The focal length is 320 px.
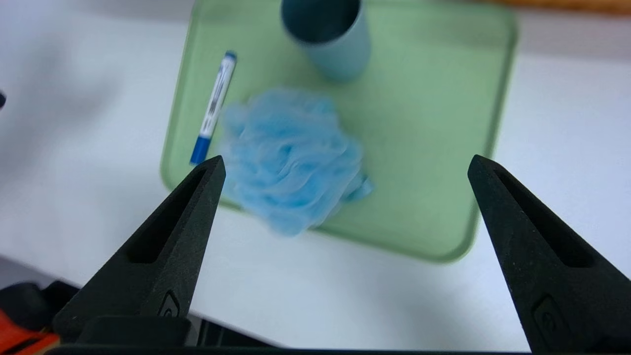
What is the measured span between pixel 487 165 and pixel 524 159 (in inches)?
9.97

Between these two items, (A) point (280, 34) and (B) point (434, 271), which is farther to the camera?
(A) point (280, 34)

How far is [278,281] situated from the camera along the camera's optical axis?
1.232 feet

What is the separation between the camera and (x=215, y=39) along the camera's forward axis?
410mm

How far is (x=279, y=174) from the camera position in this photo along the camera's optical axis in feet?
0.882

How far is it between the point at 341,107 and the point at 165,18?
11.14 inches

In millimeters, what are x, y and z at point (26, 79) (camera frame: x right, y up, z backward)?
(-460, 159, -501)

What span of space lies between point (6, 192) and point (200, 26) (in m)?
0.414

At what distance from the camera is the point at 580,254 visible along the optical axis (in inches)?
2.96

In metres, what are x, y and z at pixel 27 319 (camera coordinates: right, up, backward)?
(-0.398, -0.192, -0.435)

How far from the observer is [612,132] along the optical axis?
11.65 inches

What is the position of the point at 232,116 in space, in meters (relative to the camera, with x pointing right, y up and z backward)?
(-0.079, 0.058, -0.294)

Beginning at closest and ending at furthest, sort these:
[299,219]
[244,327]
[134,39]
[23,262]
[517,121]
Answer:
[299,219]
[517,121]
[244,327]
[134,39]
[23,262]

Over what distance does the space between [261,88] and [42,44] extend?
1.277ft

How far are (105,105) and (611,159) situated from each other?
1.991ft

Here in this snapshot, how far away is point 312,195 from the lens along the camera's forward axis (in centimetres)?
28.6

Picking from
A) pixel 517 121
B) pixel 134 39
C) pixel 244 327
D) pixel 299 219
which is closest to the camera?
pixel 299 219

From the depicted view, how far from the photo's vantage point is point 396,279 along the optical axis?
34.0 cm

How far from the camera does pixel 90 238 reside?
1.488 ft

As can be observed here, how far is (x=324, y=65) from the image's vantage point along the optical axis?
12.20 inches

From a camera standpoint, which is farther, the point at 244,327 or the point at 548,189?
the point at 244,327

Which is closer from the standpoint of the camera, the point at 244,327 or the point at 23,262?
the point at 244,327

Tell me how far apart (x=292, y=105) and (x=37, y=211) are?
1.512 ft
